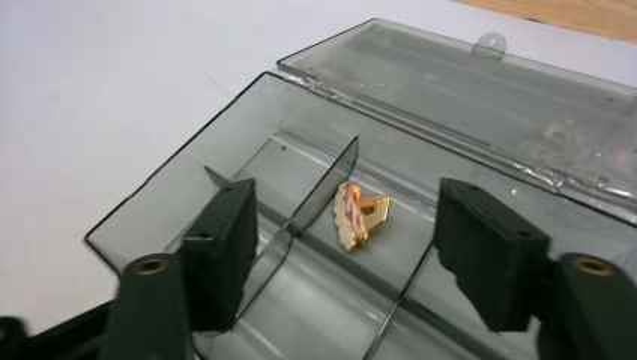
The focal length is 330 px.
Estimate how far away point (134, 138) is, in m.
0.233
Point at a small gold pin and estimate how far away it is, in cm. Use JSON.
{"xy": [361, 213], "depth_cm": 16.5}
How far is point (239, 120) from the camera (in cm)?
18.4
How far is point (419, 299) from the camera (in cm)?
14.5
